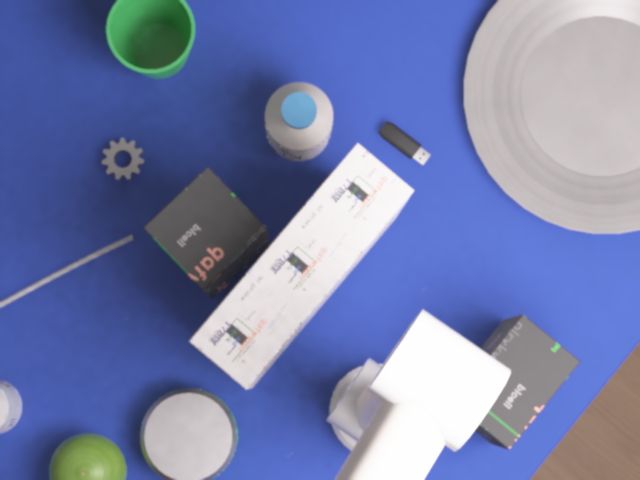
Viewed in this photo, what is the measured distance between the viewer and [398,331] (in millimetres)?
1822

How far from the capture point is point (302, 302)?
1546 millimetres

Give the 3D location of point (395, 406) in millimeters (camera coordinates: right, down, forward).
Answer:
(48, 106, 1289)

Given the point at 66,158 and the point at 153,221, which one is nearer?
the point at 153,221

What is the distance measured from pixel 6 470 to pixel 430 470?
378 mm

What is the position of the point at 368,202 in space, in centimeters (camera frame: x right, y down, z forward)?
(3.7, -2.9, 155.2)

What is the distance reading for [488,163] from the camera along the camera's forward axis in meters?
1.81

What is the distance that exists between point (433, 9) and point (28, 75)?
1.220ft

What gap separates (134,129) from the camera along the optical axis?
1831 mm

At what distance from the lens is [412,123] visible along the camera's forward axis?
6.022 ft

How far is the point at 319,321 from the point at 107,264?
0.20m

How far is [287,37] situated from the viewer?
6.034ft

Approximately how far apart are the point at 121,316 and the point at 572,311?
1.330 feet

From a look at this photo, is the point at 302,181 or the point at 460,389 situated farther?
the point at 302,181

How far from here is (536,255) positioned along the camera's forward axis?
1829 millimetres

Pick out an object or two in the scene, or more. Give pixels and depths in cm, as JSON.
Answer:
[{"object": "box", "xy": [209, 233], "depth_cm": 162.8}, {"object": "plug", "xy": [403, 142], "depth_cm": 182.4}]

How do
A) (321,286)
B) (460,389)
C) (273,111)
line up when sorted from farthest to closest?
(273,111) > (321,286) > (460,389)

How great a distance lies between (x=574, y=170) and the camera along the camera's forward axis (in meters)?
1.83
